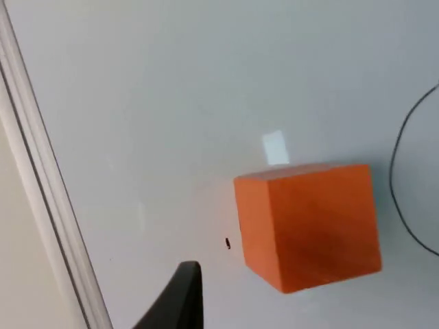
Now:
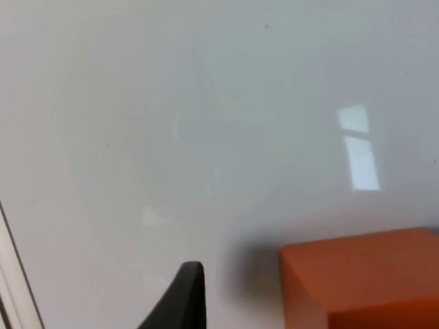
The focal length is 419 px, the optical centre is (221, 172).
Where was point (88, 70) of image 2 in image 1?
[109, 69]
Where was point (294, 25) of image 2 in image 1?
[236, 43]
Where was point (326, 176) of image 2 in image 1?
[261, 135]
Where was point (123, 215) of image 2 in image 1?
[134, 162]
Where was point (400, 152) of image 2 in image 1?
[303, 120]
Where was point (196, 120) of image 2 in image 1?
[179, 101]
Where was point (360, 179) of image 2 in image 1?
[281, 137]
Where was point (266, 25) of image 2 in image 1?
[219, 43]
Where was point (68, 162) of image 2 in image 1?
[97, 128]
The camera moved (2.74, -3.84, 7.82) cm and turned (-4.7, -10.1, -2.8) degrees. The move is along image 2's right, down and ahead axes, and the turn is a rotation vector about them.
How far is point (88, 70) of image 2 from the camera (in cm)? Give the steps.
Match in image 1: (109, 69)
Lens distortion: small
Corrected for the turn = (109, 69) rotated by (4.7, 10.1, 2.8) degrees = (190, 32)
Parallax in x = 190 - 88 = 102 px
Pixels from centre = 190 - 221 = -31 px
Depth = (focal length × move right - pixels from centre × move ahead) / parallax = (419 × 2.74 - (-31) × 7.82) / 102 = (1148.06 - (-242.42)) / 102 = 1390.48 / 102 = 13.6 cm
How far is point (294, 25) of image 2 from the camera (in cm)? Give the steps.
Match in image 1: (236, 43)
Lens distortion: small
Corrected for the turn = (236, 43) rotated by (4.7, 10.1, 2.8) degrees = (320, 3)
Parallax in x = 320 - 294 = 26 px
Pixels from centre = 320 - 221 = 99 px
Depth = (focal length × move right - pixels from centre × move ahead) / parallax = (419 × 2.74 - 99 × 7.82) / 26 = (1148.06 - 774.18) / 26 = 373.88 / 26 = 14.4 cm
